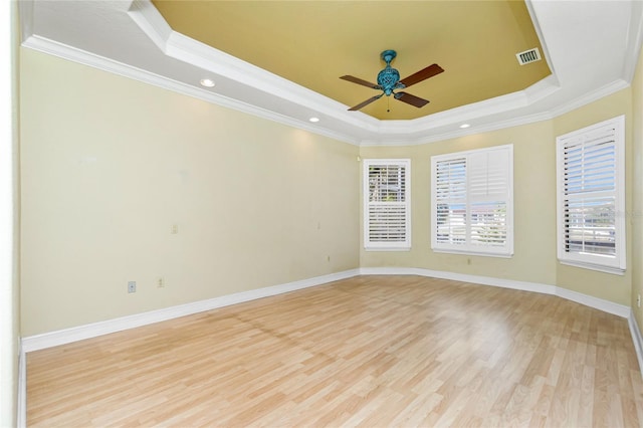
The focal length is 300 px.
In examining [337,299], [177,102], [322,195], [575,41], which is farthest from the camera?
[322,195]

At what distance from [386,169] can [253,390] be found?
522 cm

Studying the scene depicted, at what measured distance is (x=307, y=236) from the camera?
17.5ft

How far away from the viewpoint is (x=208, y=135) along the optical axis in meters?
4.01

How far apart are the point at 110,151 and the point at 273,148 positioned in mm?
2232

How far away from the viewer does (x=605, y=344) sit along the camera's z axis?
2.88 meters

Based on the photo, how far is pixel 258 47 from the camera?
3287 millimetres

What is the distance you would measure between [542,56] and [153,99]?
4.53 m

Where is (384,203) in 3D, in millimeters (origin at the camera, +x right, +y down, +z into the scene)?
(1359, -228, 6422)

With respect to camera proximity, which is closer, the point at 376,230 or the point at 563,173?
the point at 563,173

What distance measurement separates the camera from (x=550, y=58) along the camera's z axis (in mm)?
3146

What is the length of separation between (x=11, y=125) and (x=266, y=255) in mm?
3619

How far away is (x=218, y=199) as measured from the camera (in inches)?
162

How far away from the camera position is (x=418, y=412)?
1891 millimetres

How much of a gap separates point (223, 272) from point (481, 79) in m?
4.42

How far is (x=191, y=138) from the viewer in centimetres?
384

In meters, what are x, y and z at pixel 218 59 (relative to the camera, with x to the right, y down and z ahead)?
(-1.19, -1.78, 3.42)

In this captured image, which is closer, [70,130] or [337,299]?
[70,130]

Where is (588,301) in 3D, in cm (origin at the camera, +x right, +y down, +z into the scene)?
(368, 121, 409)

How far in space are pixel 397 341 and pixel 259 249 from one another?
2.46 m

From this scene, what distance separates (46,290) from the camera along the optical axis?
2.83m

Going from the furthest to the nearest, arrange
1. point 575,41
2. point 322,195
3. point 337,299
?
1. point 322,195
2. point 337,299
3. point 575,41

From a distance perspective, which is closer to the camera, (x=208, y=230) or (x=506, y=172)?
(x=208, y=230)
